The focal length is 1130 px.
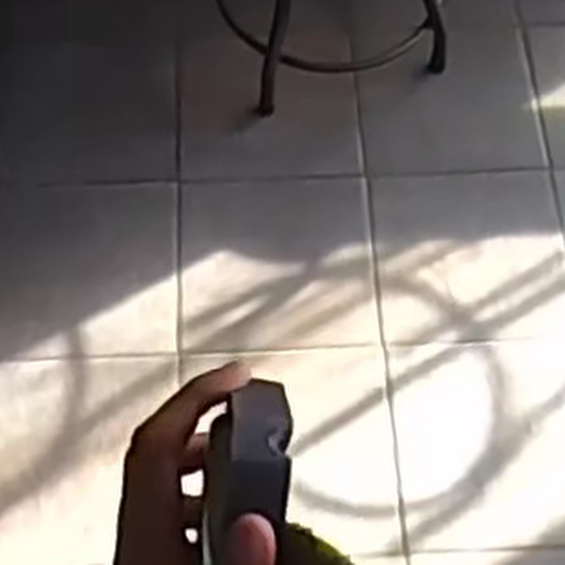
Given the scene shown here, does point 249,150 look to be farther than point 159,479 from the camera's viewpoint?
Yes

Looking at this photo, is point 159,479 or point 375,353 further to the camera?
point 375,353

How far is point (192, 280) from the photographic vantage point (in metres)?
1.68

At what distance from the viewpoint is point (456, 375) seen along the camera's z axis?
63.90 inches

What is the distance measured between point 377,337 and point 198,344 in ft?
0.85

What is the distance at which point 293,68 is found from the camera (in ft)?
6.00

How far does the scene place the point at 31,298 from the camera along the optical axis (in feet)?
5.46

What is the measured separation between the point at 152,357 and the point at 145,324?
52mm

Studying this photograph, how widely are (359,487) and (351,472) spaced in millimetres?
22

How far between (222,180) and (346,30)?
351mm

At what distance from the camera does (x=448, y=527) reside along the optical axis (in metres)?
1.52

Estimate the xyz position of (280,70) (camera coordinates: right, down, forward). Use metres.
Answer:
(-0.003, -0.345, 1.825)

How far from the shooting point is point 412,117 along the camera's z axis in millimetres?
1797

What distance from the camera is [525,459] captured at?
1.56 meters

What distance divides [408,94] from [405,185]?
0.17 m

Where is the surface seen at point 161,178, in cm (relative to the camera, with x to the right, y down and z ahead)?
(-18.7, -16.1, 174.6)

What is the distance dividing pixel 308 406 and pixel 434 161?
0.45 metres

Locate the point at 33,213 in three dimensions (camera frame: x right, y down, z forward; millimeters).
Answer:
(-379, -106, 1719)

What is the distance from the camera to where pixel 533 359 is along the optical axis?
163.0 centimetres

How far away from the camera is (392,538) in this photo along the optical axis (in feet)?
4.95

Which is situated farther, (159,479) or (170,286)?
(170,286)
